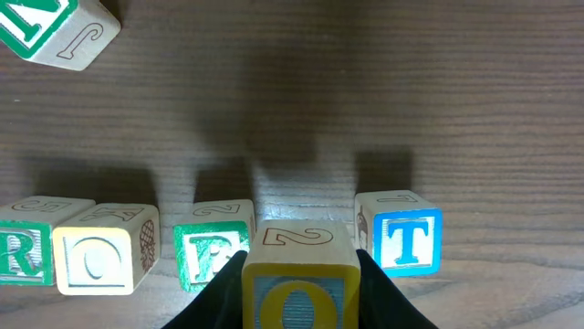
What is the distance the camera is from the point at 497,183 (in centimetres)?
15.5

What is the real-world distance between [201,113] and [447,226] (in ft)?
0.46

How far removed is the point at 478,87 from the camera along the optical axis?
0.14 meters

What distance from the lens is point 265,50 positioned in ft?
0.45

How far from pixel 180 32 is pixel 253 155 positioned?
0.06 metres

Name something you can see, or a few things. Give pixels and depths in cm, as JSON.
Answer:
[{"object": "green-lettered stray cube", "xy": [46, 26], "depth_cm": 10.2}]

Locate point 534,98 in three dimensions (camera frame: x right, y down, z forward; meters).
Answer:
(0.121, -0.034, 0.148)

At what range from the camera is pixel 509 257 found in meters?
0.16

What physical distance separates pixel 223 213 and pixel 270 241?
0.05 meters

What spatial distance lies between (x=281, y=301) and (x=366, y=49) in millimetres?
115

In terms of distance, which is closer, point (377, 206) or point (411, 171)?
point (377, 206)

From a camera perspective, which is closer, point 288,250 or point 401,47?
point 288,250

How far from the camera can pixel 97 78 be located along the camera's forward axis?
5.26 inches

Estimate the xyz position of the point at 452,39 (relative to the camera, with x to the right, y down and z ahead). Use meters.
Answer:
(0.075, -0.060, 0.140)

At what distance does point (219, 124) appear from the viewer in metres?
0.14

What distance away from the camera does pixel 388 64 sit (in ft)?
0.46

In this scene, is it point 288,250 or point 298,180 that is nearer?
point 288,250

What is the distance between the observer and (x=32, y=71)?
0.13 meters
